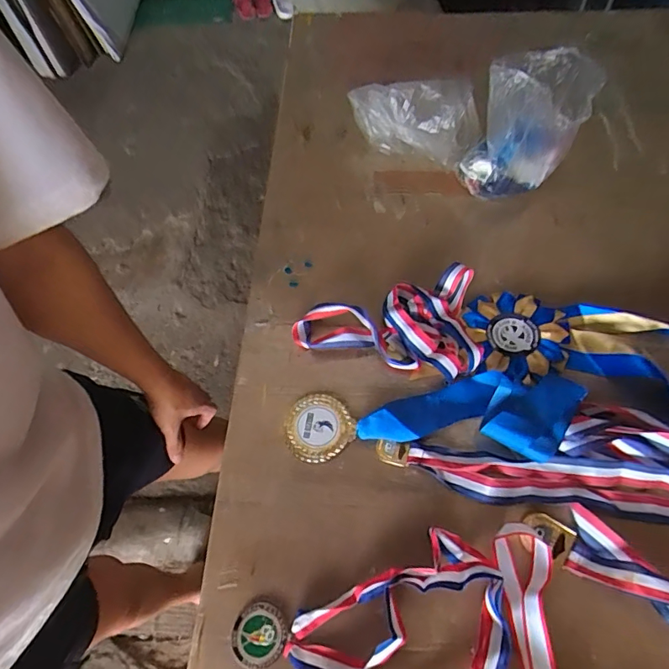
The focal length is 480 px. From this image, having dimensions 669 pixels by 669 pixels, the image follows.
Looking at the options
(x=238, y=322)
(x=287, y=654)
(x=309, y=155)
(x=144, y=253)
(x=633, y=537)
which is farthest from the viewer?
(x=144, y=253)

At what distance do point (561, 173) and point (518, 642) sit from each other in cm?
57.0

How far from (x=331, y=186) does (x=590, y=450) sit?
1.606 feet

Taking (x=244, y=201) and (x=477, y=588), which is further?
(x=244, y=201)

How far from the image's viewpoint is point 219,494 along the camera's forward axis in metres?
0.485

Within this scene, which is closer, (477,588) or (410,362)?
(477,588)

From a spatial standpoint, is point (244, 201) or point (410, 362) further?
point (244, 201)

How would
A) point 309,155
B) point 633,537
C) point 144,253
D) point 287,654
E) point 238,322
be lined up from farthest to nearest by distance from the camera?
point 144,253 > point 238,322 > point 309,155 > point 633,537 > point 287,654

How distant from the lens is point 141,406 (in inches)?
24.20

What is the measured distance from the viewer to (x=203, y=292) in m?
1.530

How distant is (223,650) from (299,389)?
256mm

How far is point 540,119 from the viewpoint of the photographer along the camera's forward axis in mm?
566

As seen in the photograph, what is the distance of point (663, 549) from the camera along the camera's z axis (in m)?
0.454

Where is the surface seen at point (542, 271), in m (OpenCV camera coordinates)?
(0.274, -0.084, 0.627)

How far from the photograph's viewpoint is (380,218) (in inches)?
26.99

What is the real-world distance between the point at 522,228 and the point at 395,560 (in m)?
0.460

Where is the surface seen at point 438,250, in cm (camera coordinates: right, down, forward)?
(14.5, -11.8, 66.4)

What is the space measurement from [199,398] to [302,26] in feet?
2.376

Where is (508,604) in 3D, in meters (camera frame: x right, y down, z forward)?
(0.157, 0.243, 0.427)

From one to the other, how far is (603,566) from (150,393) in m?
0.503

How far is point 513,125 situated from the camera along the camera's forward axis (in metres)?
0.584

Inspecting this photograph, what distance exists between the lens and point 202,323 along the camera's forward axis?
149.5 centimetres

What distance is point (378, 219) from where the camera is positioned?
0.682 metres
